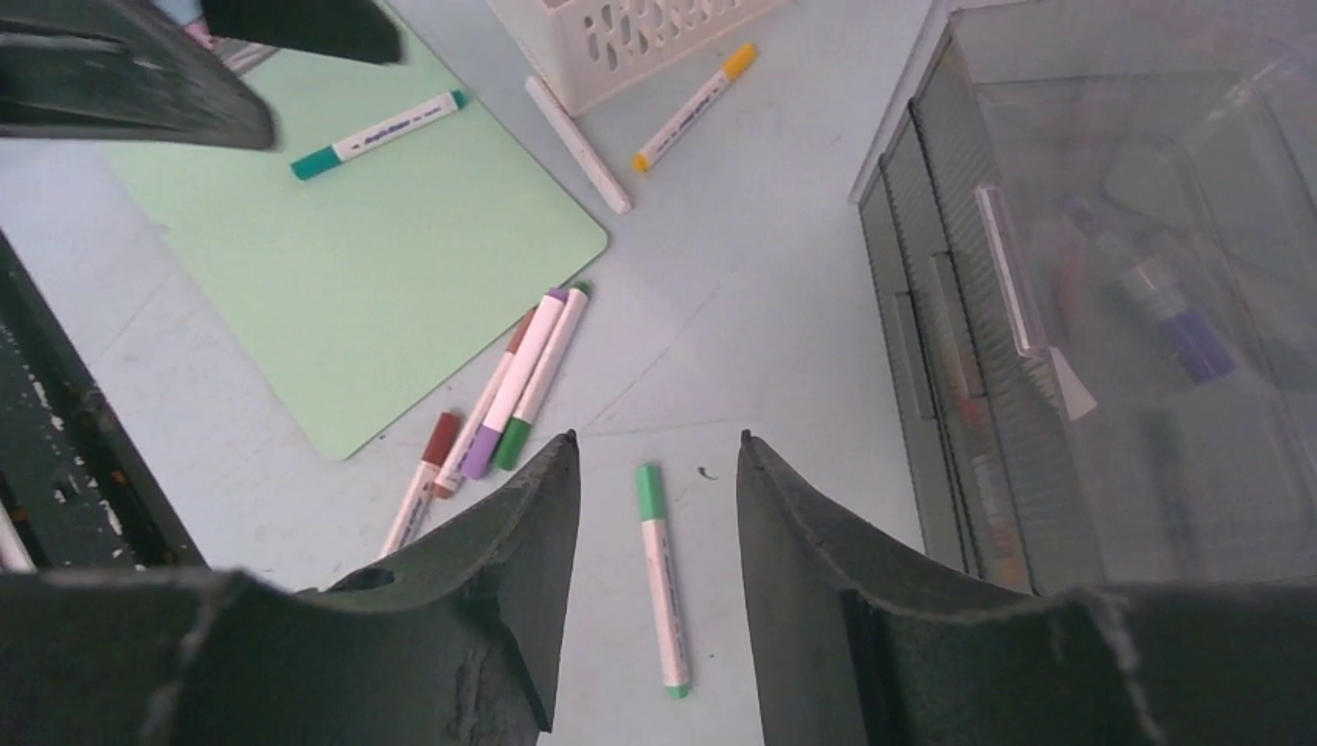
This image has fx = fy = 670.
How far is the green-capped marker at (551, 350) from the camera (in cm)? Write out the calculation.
Physical size ~ 12.0 cm
Edge pixels: (501, 468), (581, 283)
Apparent size = sqrt((581 - 501)**2 + (468 - 283)**2) = 202 px
Depth = focal length * physical size / apparent size = 670 * 12.0 / 202 = 39.8 cm
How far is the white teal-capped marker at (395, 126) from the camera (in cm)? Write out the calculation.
Physical size ~ 12.5 cm
Edge pixels: (293, 173), (464, 95)
Apparent size = sqrt((464 - 293)**2 + (173 - 95)**2) = 188 px
Depth = focal length * physical size / apparent size = 670 * 12.5 / 188 = 44.5 cm
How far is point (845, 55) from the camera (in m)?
0.468
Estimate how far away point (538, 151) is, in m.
0.451
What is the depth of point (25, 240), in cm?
44.2
